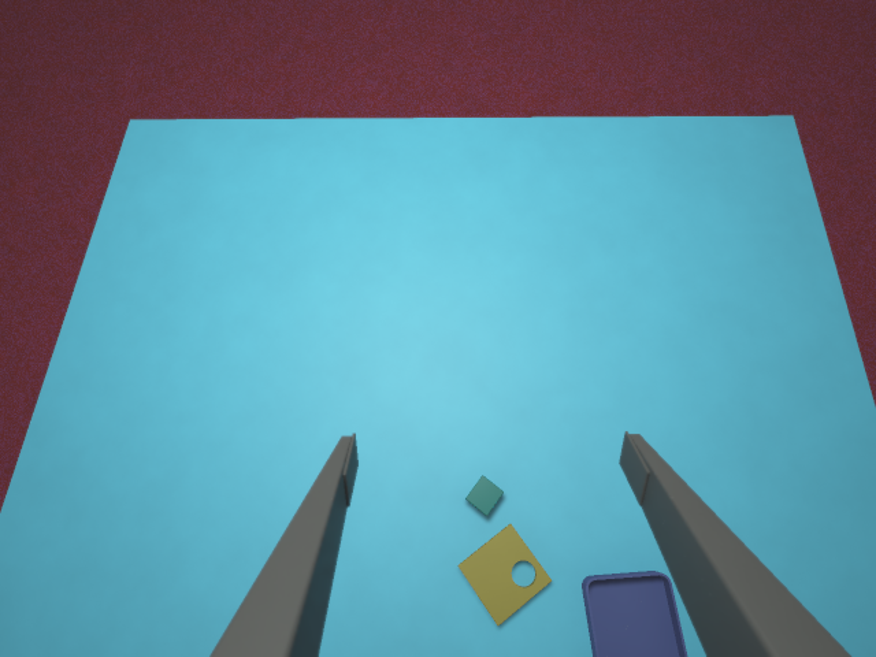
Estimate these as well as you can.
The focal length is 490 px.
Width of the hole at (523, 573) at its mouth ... 2.4 centimeters
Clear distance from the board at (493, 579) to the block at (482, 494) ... 1.9 centimeters
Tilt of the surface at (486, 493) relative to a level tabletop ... 0 deg
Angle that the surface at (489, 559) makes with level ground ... 0 deg
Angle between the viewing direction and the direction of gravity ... 21 deg
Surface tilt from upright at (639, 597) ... 90 deg
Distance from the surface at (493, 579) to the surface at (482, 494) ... 7.8 centimeters
